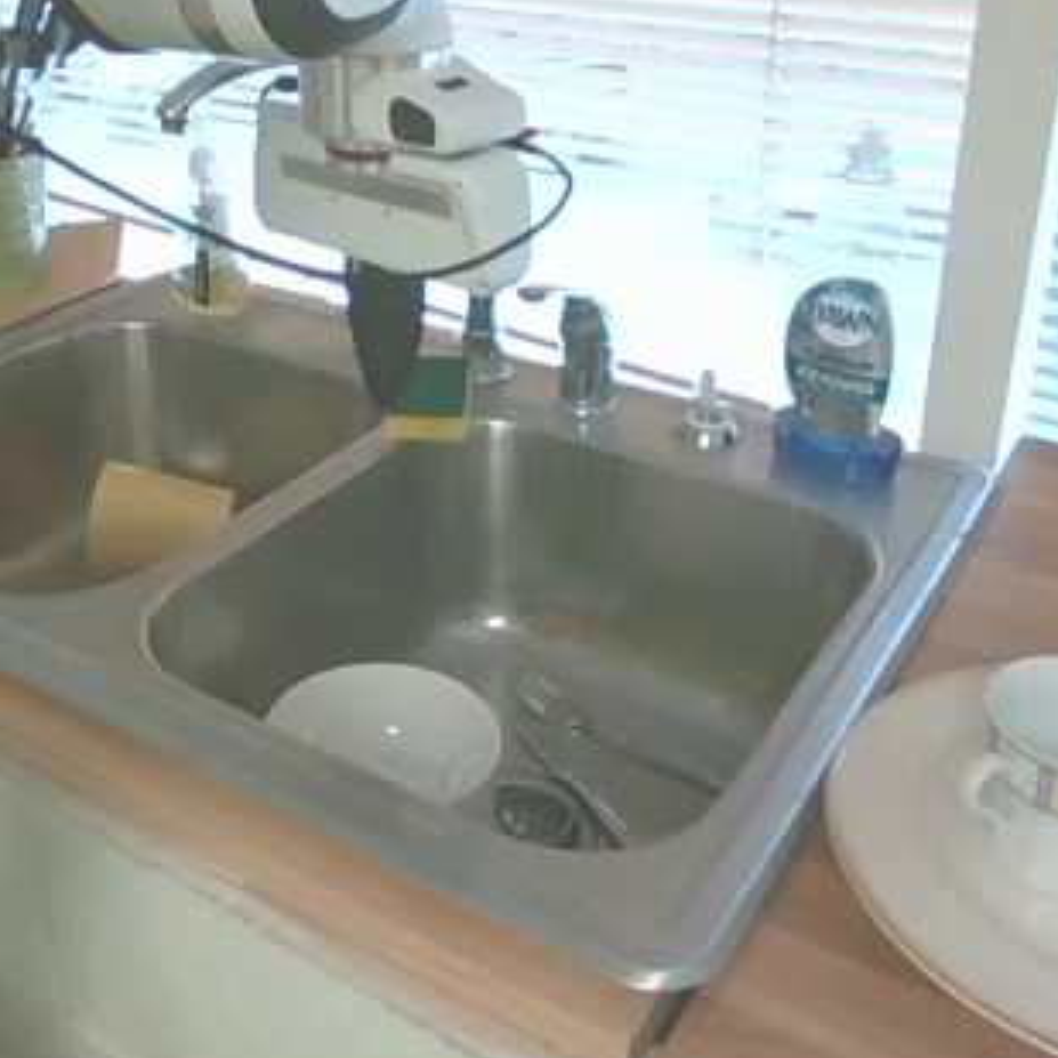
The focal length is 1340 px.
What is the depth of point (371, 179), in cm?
76.5
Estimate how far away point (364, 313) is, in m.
0.815
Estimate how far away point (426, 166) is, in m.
0.712
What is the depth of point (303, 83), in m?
0.740
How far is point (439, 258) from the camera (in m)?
0.741
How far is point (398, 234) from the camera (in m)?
0.759
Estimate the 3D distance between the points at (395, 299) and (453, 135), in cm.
13.0
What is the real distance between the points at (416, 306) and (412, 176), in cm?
9.6
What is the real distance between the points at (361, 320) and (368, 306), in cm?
1.3
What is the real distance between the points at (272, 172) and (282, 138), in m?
0.027
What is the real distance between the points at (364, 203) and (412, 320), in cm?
7.9
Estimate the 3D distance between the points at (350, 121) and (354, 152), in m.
0.027
